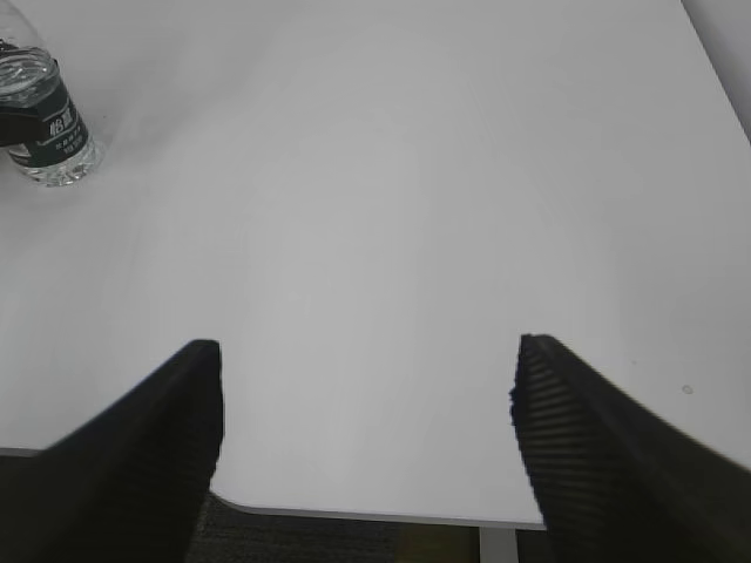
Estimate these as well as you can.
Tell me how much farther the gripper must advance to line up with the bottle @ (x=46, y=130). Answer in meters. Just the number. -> 0.306
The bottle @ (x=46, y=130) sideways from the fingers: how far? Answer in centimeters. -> 21.8 left
